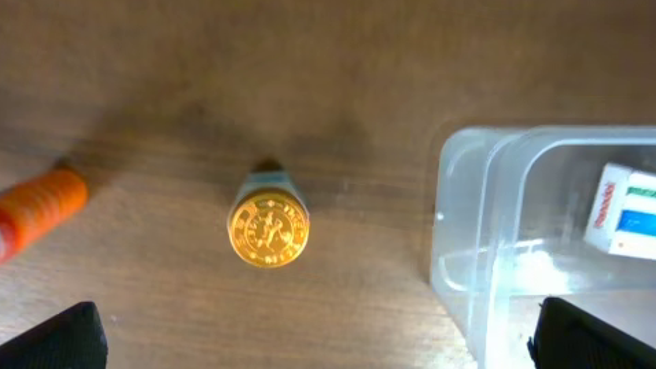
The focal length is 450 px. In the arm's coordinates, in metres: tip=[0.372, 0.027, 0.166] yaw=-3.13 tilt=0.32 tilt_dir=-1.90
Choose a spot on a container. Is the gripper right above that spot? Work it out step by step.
Container: at (519, 174)
Spot straight below the gripper: (293, 195)
Error right in the image ≈ 0.084 m
Error up in the image ≈ 0.020 m
Image right, in the arm's axes = (cos(yaw), sin(yaw)) = (cos(-3.13), sin(-3.13)) = (-1.000, -0.012)
Image up, in the arm's axes = (-sin(yaw), cos(yaw)) = (0.012, -1.000)
Move = error right · image right + error up · image up = 0.084 · (-1.000, -0.012) + 0.020 · (0.012, -1.000) = (-0.084, -0.021) m
Target = tip + move = (0.372, 0.027) + (-0.084, -0.021) = (0.288, 0.006) m
Distance to move = √((-0.084)² + (-0.021)²) = 0.087 m
Lined up (within 0.02 m)? 0.087 ≥ 0.02, so no
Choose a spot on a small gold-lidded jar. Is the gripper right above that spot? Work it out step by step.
Small gold-lidded jar: at (269, 218)
Spot straight below the gripper: (293, 195)
Error right in the image ≈ -0.012 m
Error up in the image ≈ -0.011 m
Image right, in the arm's axes = (cos(yaw), sin(yaw)) = (cos(-3.13), sin(-3.13)) = (-1.000, -0.012)
Image up, in the arm's axes = (-sin(yaw), cos(yaw)) = (0.012, -1.000)
Move = error right · image right + error up · image up = -0.012 · (-1.000, -0.012) + (-0.011) · (0.012, -1.000) = (0.012, 0.011) m
Target = tip + move = (0.372, 0.027) + (0.012, 0.011) = (0.384, 0.038) m
Distance to move = √(0.012² + 0.011²) = 0.016 m
Lined up (within 0.02 m)? 0.016 < 0.02, so yes
